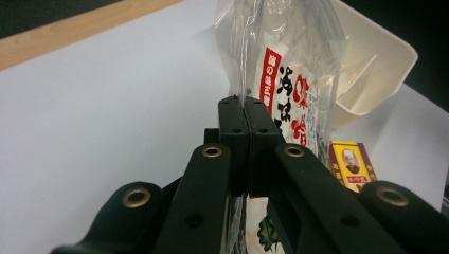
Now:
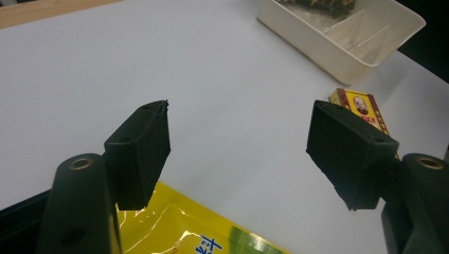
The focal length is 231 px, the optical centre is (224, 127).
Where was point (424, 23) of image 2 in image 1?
[416, 57]
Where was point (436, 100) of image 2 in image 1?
[429, 131]
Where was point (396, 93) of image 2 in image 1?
[387, 129]
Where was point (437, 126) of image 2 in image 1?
[432, 166]
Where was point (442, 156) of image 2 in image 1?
[439, 206]
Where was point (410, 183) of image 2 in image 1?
on the gripper
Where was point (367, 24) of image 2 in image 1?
[354, 51]
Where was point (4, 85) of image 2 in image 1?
out of view
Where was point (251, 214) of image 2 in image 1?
out of view
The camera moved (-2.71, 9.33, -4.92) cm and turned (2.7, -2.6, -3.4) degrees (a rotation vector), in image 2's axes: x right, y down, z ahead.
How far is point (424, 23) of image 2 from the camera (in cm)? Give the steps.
Same point in image 1: (416, 57)
Lens distortion: small
With the camera's turn undone = (416, 57) rotated by (-2.7, 2.6, 3.4) degrees = (436, 78)
Parallax in y = 78 - 23 = 55 px
Pixels from centre = 78 - 127 = -49 px
Depth = (focal length * move down - pixels from centre * move ahead) / parallax = (231 * 9.33 - (-49) * (-4.92)) / 55 = (2155.23 - 241.08) / 55 = 1914.15 / 55 = 34.8 cm
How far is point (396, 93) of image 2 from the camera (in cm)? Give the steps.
Same point in image 1: (387, 129)
Lens distortion: small
With the camera's turn undone = (387, 129) rotated by (-2.7, 2.6, 3.4) degrees = (403, 150)
Parallax in y = 150 - 93 = 57 px
Pixels from centre = 150 - 127 = 23 px
Depth = (focal length * move down - pixels from centre * move ahead) / parallax = (231 * 9.33 - 23 * (-4.92)) / 57 = (2155.23 - (-113.16)) / 57 = 2268.39 / 57 = 39.8 cm
